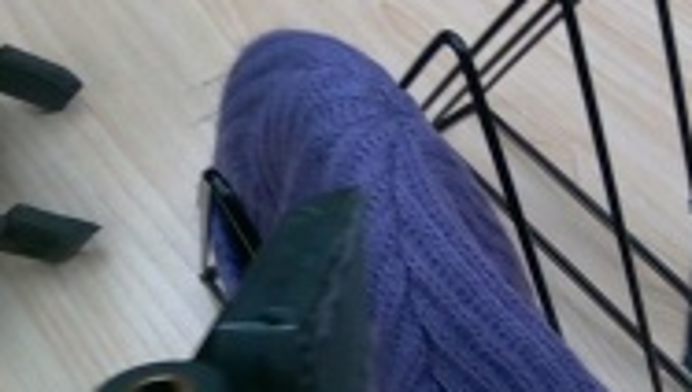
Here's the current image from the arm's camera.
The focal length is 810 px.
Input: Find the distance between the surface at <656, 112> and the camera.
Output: 38 cm from the camera.
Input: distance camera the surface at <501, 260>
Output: The surface at <501, 260> sits about 17 cm away.
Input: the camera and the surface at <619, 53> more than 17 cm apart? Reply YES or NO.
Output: YES
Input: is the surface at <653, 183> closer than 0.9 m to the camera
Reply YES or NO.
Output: YES
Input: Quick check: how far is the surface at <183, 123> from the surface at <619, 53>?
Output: approx 23 cm
